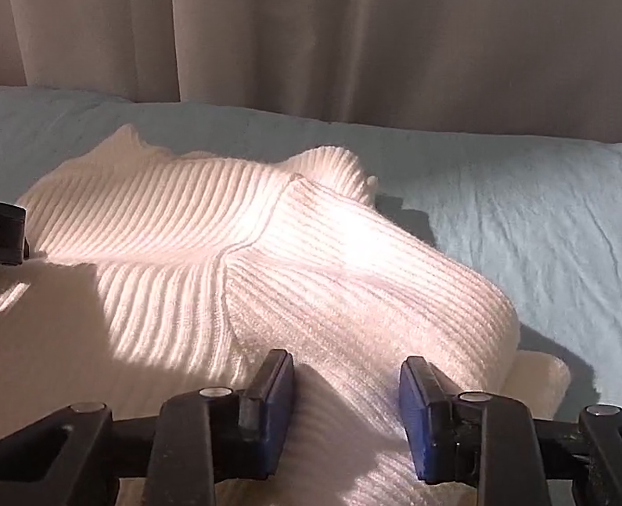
closer one? the spot at 303,341 / the spot at 267,226
the spot at 303,341
Which object, the spot at 79,495 or the spot at 598,42, has more distance to the camera?
the spot at 598,42
Guess how far the spot at 124,239 is from the lens. In m, please.
around 0.220 m
Between the spot at 79,495 and the spot at 267,226, how far is it? In m, please.
around 0.164 m
How far back from the lens is the spot at 400,346? In m, please.
around 0.144 m
Taking 0.099 m as the threshold, is the spot at 299,188 beyond it from the camera? Reply YES or NO.
YES
What is the true 3D distance from the spot at 124,239 to the spot at 303,341? In m, please.
around 0.106 m
